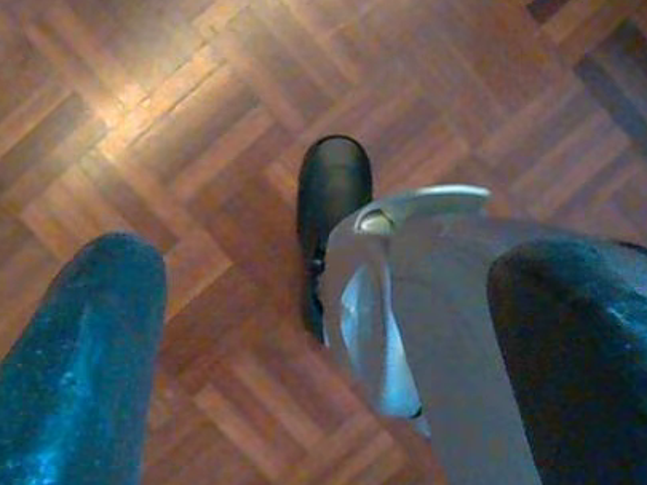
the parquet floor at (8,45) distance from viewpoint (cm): 60
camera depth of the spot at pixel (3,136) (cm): 61
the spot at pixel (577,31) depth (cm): 65
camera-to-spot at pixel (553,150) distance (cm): 66
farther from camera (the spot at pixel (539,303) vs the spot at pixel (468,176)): spot at pixel (468,176)
